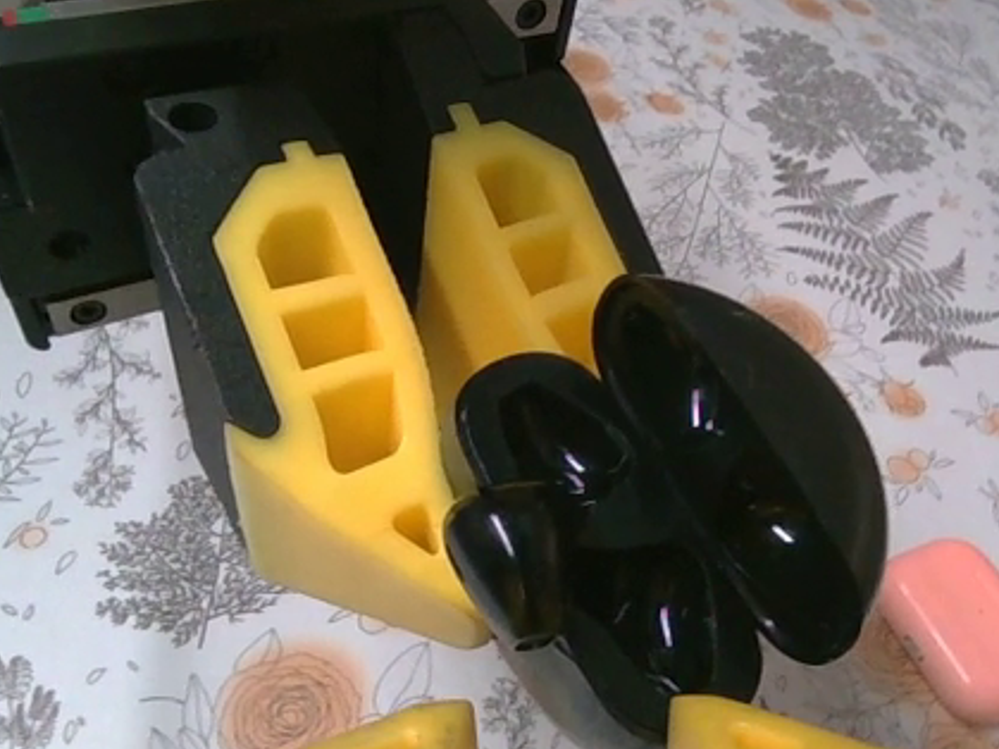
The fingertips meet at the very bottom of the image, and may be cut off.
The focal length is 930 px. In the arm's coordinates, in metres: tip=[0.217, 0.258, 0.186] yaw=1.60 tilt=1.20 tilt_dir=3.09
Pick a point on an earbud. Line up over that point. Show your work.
Earbud: at (511, 564)
Going straight down, the gripper lands at: (574, 743)
Offset right in the image ≈ -0.009 m
Offset up in the image ≈ 0.011 m
Image right, in the arm's axes = (cos(yaw), sin(yaw)) = (cos(1.60), sin(1.60)) = (-0.029, 1.000)
Image up, in the arm's axes = (-sin(yaw), cos(yaw)) = (-1.000, -0.029)
Move = offset right · image right + offset up · image up = -0.009 · (-0.029, 1.000) + 0.011 · (-1.000, -0.029) = (-0.011, -0.009) m
New position = tip + move = (0.217, 0.258) + (-0.011, -0.009) = (0.206, 0.249) m
Distance to move = √((-0.011)² + (-0.009)²) = 0.014 m
Lined up already (within 0.02 m)? 0.014 < 0.02, so yes
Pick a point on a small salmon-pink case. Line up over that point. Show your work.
Small salmon-pink case: at (966, 630)
Going straight down, the gripper lands at: (574, 743)
Offset right in the image ≈ 0.157 m
Offset up in the image ≈ 0.104 m
Image right, in the arm's axes = (cos(yaw), sin(yaw)) = (cos(1.60), sin(1.60)) = (-0.029, 1.000)
Image up, in the arm's axes = (-sin(yaw), cos(yaw)) = (-1.000, -0.029)
Move = offset right · image right + offset up · image up = 0.157 · (-0.029, 1.000) + 0.104 · (-1.000, -0.029) = (-0.109, 0.154) m
New position = tip + move = (0.217, 0.258) + (-0.109, 0.154) = (0.108, 0.412) m
Distance to move = √((-0.109)² + 0.154²) = 0.189 m
Lined up already (within 0.02 m)? 0.189 ≥ 0.02, so no
